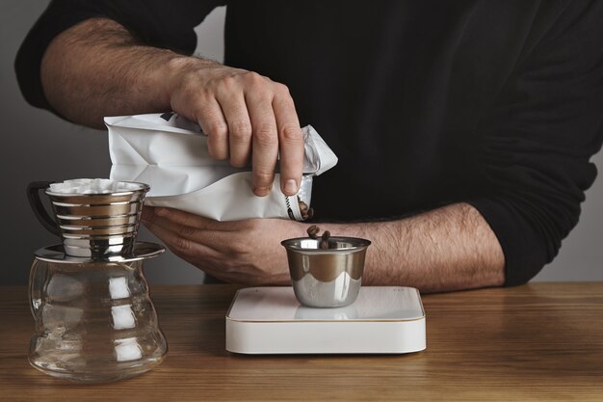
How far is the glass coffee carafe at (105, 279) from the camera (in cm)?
112.0
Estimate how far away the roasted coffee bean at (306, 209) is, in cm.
130.1
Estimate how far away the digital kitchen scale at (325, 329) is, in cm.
117.3
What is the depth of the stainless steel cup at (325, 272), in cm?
120.1
